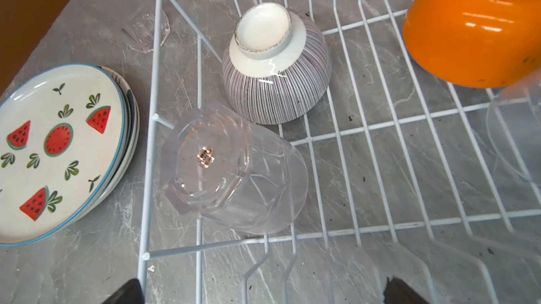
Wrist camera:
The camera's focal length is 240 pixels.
Suppose a toy car drives from the orange bowl @ (490, 17) straight to the photo's left side. Does it have to cross the middle of the photo?
Answer: Yes.
Does the part of the rack @ (498, 230) fall inside the left half of the frame?
Answer: No.
